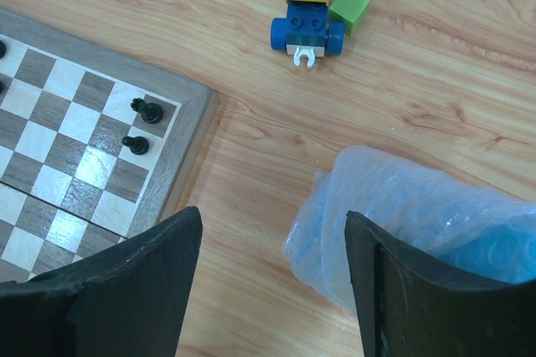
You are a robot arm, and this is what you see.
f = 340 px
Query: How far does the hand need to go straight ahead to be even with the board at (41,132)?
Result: 13.2 cm
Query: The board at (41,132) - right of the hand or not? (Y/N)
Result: N
